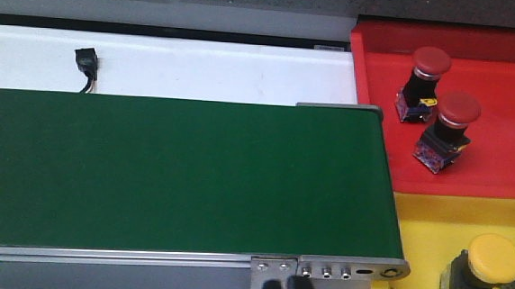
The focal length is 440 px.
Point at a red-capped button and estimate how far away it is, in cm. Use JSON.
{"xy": [430, 58], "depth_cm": 43.3}
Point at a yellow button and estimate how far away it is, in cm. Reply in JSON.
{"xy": [495, 258], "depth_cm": 31.0}
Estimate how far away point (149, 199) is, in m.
0.328
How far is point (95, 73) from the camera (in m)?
0.497
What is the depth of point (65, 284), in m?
0.347
